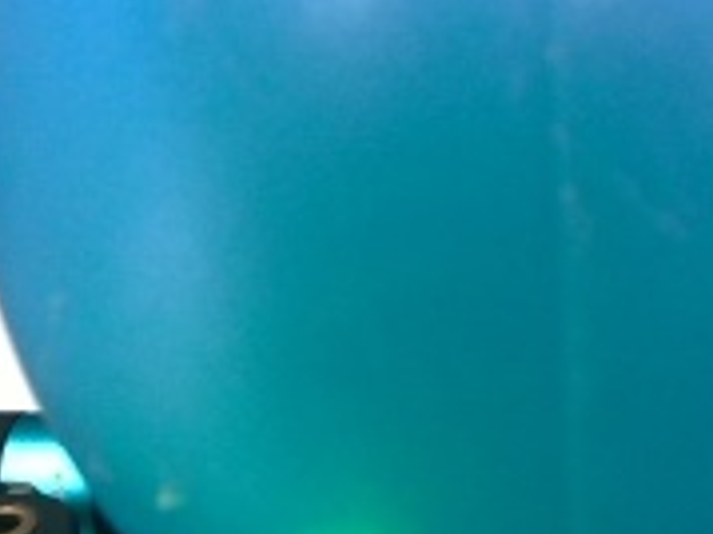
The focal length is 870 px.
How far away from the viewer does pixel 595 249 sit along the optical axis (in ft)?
0.15

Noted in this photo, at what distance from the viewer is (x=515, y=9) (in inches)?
1.73

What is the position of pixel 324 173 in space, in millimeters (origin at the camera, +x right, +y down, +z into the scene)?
(-2, -5, 46)

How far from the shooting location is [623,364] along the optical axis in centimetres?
4.7

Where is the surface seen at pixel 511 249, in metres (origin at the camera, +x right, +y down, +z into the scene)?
(0.008, -0.001, 0.045)

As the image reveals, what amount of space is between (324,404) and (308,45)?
1.9 cm

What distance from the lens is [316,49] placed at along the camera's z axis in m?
0.04

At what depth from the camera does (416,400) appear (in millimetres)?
48

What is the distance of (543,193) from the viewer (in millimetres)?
45

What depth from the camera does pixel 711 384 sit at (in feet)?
0.16

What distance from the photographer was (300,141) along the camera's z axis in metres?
0.05

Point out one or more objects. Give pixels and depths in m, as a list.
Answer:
- bottle (523, 237): 0.045 m
